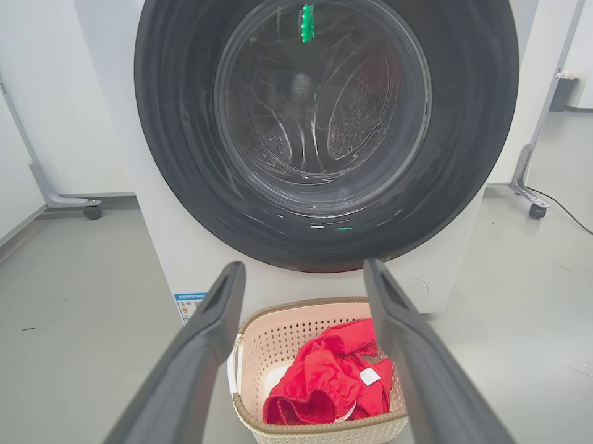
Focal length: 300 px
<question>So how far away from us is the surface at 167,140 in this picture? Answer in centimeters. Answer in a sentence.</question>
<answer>The estimated depth of the surface at 167,140 from the camera is 39.5 centimeters.</answer>
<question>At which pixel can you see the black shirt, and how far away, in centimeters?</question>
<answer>I can't spot any black shirt.</answer>
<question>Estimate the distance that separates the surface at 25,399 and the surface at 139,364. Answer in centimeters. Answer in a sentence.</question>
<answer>The distance separating the surface at 25,399 and the surface at 139,364 is roughly 19.1 centimeters.</answer>
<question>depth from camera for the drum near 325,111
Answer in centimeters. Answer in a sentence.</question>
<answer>Seen from the camera, the drum near 325,111 lies at a depth of 45.5 centimeters.</answer>
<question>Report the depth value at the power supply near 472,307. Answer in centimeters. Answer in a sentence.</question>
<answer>I don't see the power supply anywhere in the frame.</answer>
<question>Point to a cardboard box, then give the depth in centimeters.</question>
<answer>The camera can't see the cardboard box from here.</answer>
